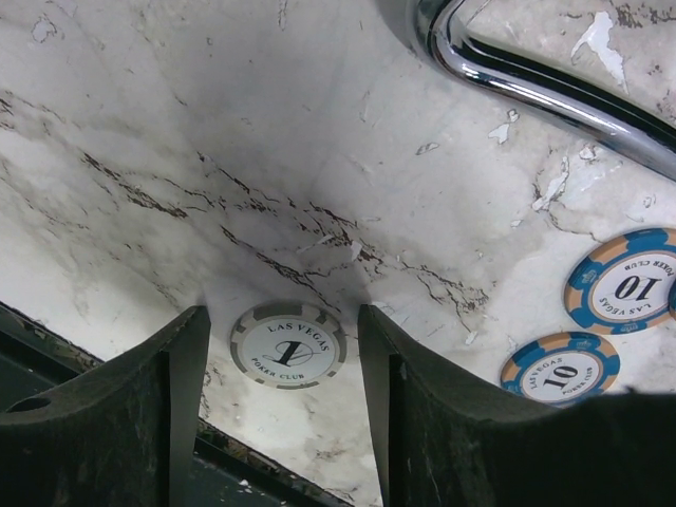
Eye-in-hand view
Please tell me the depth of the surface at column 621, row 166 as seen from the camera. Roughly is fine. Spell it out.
one hundred twenty-five millimetres
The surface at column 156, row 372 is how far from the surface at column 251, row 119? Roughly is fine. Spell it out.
sixty-three millimetres
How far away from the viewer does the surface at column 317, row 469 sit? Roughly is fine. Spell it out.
two hundred six millimetres
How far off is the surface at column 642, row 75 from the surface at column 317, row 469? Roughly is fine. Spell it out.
one hundred eighty-six millimetres
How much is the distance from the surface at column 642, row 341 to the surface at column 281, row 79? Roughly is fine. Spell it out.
one hundred forty-nine millimetres
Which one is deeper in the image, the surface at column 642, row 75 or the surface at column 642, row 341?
the surface at column 642, row 341
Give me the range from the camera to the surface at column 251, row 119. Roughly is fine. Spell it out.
one hundred twelve millimetres
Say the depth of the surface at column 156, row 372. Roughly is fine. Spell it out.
ninety-two millimetres
